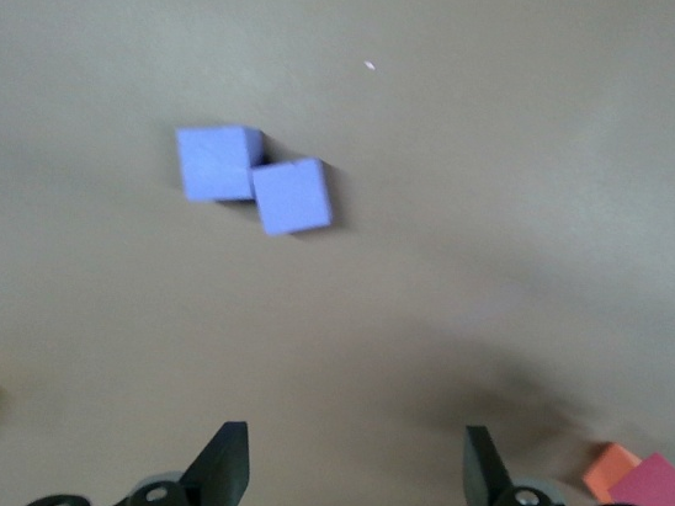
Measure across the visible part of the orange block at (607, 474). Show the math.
Actual span ≈ 6.3 cm
Edges: (594, 494), (625, 449)
Apparent span = √((625 − 594)² + (494 − 449)²) = 55 px
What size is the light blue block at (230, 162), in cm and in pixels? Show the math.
Actual span ≈ 7.0 cm
Edges: (181, 165), (261, 161)
Apparent span = √((261 − 181)² + (165 − 161)²) = 80 px
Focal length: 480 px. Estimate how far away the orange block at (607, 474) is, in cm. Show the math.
Depth = focal length × actual span ÷ apparent span = 480 × 6.3 ÷ 55 = 55.0 cm
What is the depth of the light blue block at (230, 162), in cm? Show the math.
Depth = focal length × actual span ÷ apparent span = 480 × 7.0 ÷ 80 = 42.0 cm
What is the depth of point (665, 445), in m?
0.574
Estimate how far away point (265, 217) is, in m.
0.432
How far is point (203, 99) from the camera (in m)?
0.461
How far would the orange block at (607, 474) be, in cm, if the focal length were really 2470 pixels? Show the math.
Depth = focal length × actual span ÷ apparent span = 2470 × 6.3 ÷ 55 = 282.9 cm
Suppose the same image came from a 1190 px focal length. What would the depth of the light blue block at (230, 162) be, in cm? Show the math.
Depth = focal length × actual span ÷ apparent span = 1190 × 7.0 ÷ 80 = 104.1 cm
